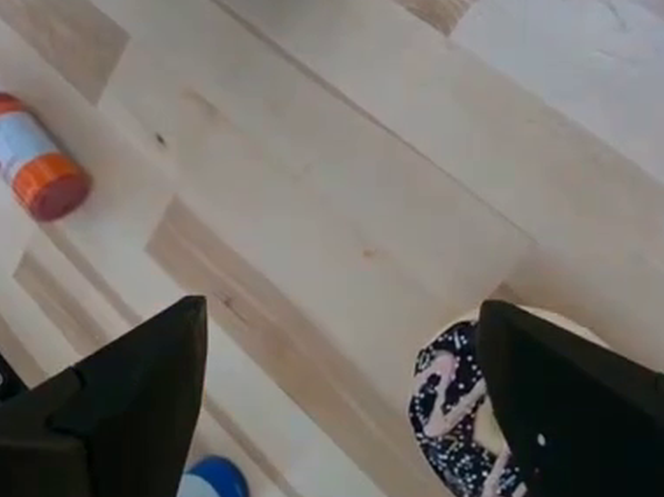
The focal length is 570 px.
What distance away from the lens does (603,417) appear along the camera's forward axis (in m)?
0.073

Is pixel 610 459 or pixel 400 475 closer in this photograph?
pixel 610 459

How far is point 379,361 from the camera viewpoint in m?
0.268

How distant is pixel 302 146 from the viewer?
26.8 cm

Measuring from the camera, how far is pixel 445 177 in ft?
0.802

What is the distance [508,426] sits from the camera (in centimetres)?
9.8

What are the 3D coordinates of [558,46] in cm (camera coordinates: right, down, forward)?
(8.6, -7.8, 22.1)

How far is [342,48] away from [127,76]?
128 mm

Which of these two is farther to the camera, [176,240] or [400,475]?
[176,240]

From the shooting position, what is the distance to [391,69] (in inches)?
9.72

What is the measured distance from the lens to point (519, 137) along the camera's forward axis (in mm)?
231

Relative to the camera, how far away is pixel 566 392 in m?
0.081

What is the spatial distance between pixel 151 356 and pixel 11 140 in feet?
0.925

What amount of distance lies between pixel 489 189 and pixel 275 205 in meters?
0.100

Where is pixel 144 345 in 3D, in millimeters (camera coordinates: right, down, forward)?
(-27, 14, 81)

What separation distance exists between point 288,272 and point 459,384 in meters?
0.099

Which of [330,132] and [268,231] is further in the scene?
[268,231]

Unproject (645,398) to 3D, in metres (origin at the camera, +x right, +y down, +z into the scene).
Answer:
(0.037, 0.018, 0.071)

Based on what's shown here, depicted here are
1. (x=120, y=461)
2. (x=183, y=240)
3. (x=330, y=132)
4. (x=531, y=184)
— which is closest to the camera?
(x=120, y=461)

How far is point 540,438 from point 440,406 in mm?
144

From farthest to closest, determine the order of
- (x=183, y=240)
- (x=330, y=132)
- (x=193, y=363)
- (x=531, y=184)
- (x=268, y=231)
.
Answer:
(x=183, y=240) > (x=268, y=231) > (x=330, y=132) > (x=531, y=184) > (x=193, y=363)

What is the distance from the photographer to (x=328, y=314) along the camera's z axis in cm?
27.5

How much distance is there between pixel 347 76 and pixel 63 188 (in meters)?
0.169
